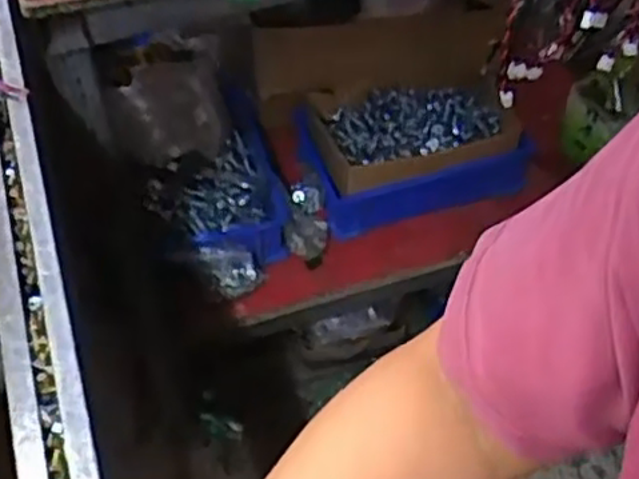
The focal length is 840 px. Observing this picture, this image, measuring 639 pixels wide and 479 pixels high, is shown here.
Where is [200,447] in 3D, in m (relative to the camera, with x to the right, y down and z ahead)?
(-0.174, 0.305, 1.238)

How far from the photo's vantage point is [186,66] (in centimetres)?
106.5

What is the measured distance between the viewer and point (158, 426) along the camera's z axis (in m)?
1.20

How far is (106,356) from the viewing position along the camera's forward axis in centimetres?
112.9

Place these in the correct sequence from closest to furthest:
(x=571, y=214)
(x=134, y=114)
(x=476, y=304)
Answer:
(x=571, y=214), (x=476, y=304), (x=134, y=114)

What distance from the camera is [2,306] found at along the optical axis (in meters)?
0.51

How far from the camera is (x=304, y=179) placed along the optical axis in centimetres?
115.9

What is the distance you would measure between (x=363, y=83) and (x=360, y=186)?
0.746 feet

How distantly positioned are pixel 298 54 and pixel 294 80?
0.04m

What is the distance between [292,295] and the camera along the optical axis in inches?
42.47

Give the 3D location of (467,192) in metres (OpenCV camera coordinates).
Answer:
(0.201, -0.064, 1.142)

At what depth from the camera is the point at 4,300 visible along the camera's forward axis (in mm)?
516

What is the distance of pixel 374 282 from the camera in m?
1.11

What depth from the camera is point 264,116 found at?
131.8cm

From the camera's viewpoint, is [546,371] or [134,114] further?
[134,114]

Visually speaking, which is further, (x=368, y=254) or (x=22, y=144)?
(x=368, y=254)

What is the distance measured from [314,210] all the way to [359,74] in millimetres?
211

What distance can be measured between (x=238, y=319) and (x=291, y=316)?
71 millimetres

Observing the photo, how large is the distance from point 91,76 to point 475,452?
51.8 centimetres

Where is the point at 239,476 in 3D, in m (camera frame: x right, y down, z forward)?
(-0.121, 0.359, 1.273)

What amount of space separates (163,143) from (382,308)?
14.28 inches

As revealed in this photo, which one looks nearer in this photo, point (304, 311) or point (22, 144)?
point (22, 144)

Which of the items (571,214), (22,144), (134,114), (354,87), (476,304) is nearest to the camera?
(571,214)
